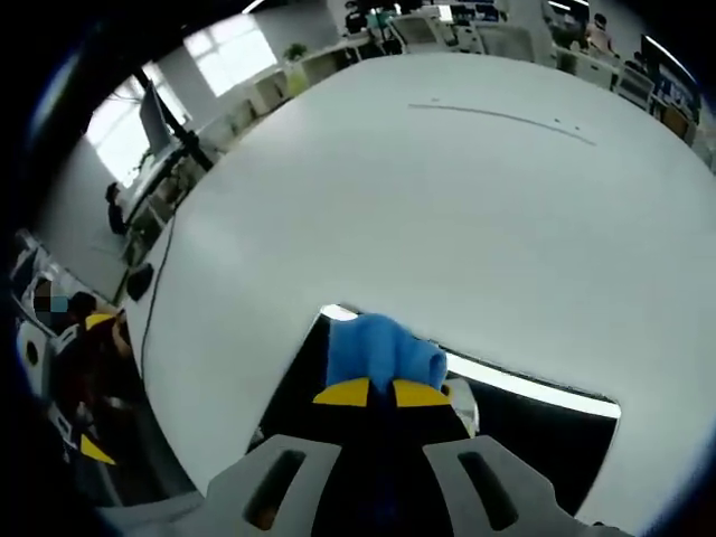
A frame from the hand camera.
**Question:** how far apart the point at column 422, row 215 and the point at column 261, row 309
[mm] Reply in plain English.
**Answer:** Somewhere around 158 millimetres.

**Question:** How far does the point at column 422, row 215 lie from the point of view of this shot, in mm? Reply in plain English.
**Answer:** It's about 188 millimetres away.

**Question:** camera to the point at column 207, row 322 distance pls
[mm] Reply in plain English.
**Answer:** 199 millimetres, roughly.

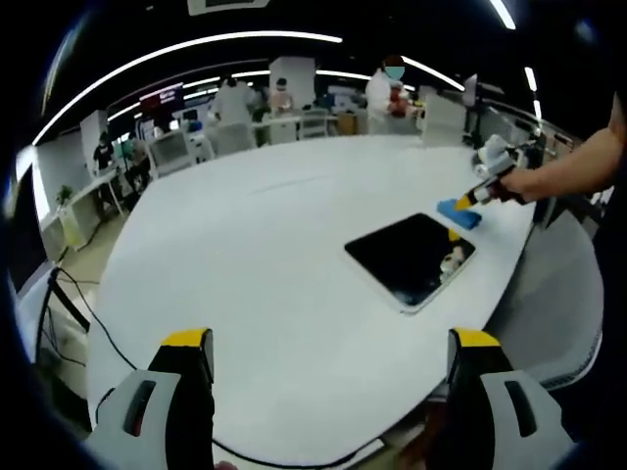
**Question:** how far apart the point at column 409, row 358 and the point at column 210, row 151
[mm] Reply in plain English.
**Answer:** Somewhere around 2010 millimetres.

**Question:** How far does the point at column 210, row 151 lie from the point of view of this shot, in mm? Reply in plain English.
**Answer:** It's about 1558 millimetres away.

**Question:** camera to the point at column 337, row 86 distance pls
[mm] Reply in plain English.
**Answer:** 4789 millimetres, roughly.

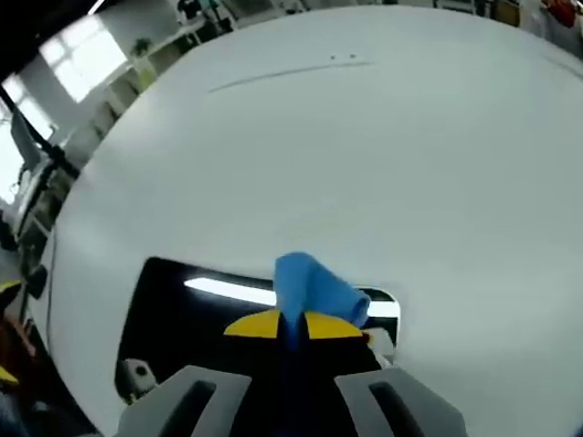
**Question:** how far apart the point at column 119, row 115 and the point at column 295, row 46
[mm] Reply in plain English.
**Answer:** Somewhere around 4798 millimetres.

**Question:** How far does the point at column 420, row 184 lie from the point of view of this shot, in mm? Reply in plain English.
**Answer:** It's about 167 millimetres away.

**Question:** camera to the point at column 410, row 355 distance pls
[mm] Reply in plain English.
**Answer:** 111 millimetres, roughly.

